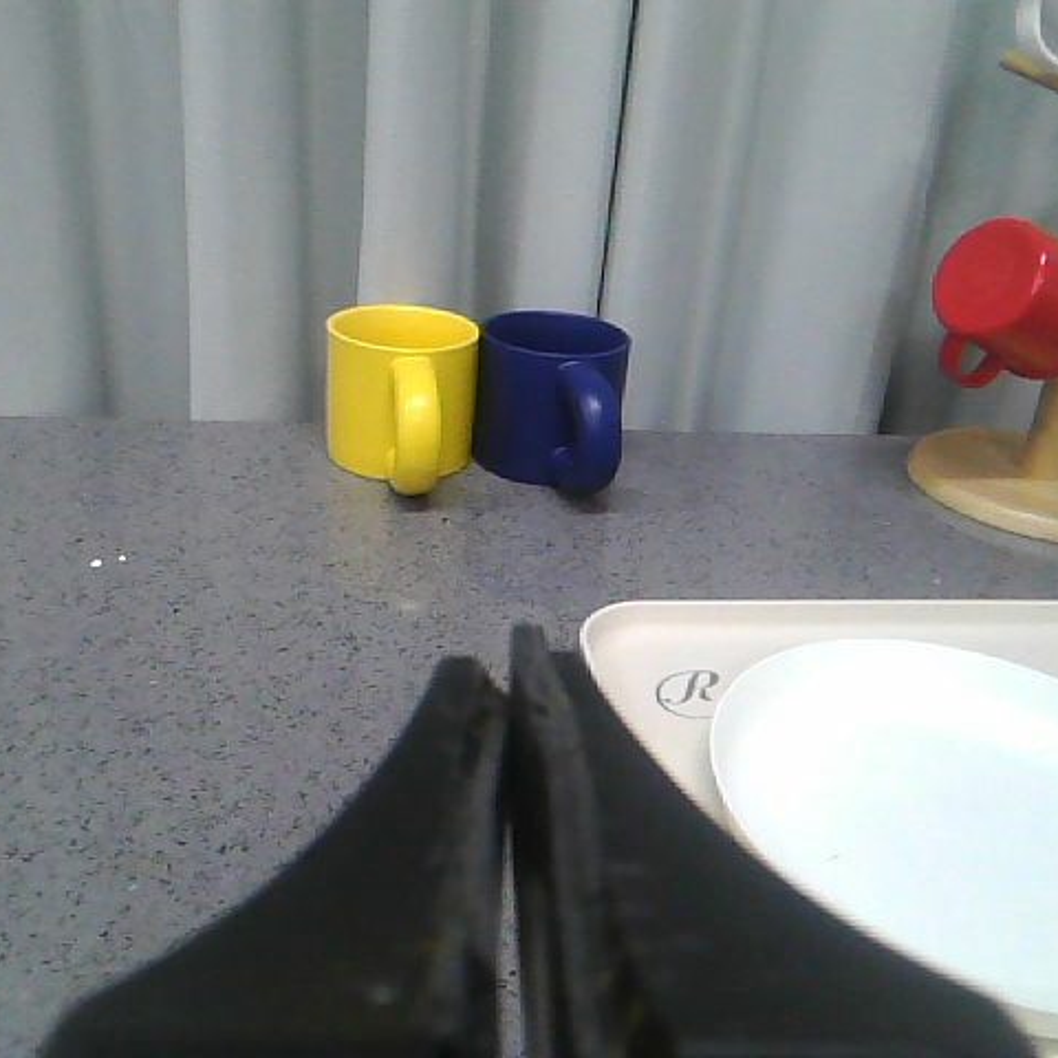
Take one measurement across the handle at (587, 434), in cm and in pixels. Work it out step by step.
True size ~ 7.0 cm
Opposite edges: (587, 364), (587, 492)
Apparent size = 492 - 364 = 128 px
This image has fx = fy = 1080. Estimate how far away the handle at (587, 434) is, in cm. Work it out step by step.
Distance from the camera = focal length * true size / apparent size = 1080 * 7.0 / 128 = 59.1 cm
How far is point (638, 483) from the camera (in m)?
0.643
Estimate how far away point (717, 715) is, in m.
0.401
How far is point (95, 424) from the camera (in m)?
0.672
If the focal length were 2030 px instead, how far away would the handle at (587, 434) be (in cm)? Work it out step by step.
Distance from the camera = focal length * true size / apparent size = 2030 * 7.0 / 128 = 111.0 cm
